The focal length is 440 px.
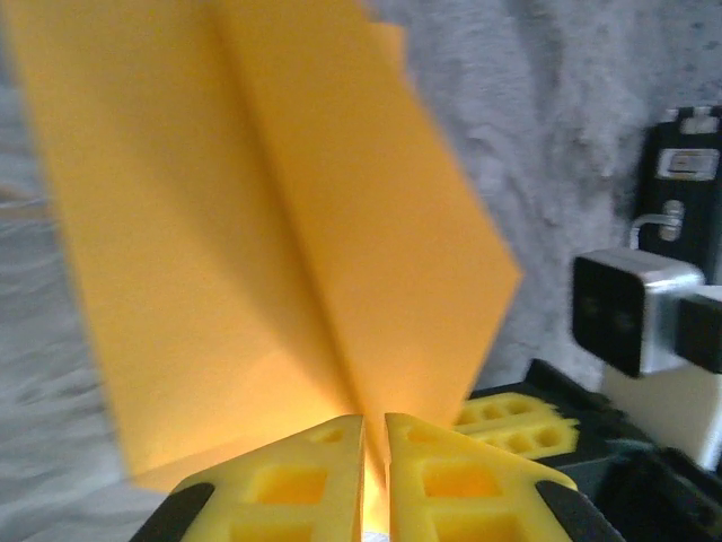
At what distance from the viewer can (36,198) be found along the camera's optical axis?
0.075 meters

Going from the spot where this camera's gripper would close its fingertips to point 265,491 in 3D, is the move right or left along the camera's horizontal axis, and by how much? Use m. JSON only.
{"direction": "left", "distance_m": 0.017}

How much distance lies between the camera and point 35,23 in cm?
7.1

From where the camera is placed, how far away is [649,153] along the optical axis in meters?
0.404

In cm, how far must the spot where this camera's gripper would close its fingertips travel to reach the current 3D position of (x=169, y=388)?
4.6

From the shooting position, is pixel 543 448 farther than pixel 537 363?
No

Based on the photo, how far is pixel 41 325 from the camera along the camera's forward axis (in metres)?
0.078

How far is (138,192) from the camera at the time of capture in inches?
3.43

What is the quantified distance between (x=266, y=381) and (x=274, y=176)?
5.4 centimetres

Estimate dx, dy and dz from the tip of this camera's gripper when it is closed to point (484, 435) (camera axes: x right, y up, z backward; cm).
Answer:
(4.1, -2.4, -6.7)

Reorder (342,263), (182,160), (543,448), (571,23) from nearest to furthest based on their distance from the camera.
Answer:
(182,160), (342,263), (543,448), (571,23)

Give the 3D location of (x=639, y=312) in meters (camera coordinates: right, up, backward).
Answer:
(0.097, -0.014, -0.156)

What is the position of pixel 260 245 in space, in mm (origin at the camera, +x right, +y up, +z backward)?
(-27, 6, -110)

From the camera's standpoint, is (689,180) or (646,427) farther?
(689,180)

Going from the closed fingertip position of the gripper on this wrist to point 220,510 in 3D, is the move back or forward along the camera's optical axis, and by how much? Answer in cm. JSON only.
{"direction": "back", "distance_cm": 3.6}

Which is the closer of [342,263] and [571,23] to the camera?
[342,263]

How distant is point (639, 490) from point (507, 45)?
0.181 metres

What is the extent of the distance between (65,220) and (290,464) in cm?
5.8

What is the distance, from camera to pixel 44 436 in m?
0.081

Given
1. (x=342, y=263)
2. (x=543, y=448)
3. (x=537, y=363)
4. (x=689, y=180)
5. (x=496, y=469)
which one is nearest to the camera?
(x=496, y=469)

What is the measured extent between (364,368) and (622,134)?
1.084 feet

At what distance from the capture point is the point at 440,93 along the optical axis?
0.158 m

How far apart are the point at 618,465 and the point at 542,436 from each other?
2.6 centimetres

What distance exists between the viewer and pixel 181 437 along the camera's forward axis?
102mm

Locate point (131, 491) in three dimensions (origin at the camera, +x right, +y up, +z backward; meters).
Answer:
(-0.051, -0.048, -0.095)

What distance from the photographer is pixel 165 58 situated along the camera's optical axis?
0.087 metres
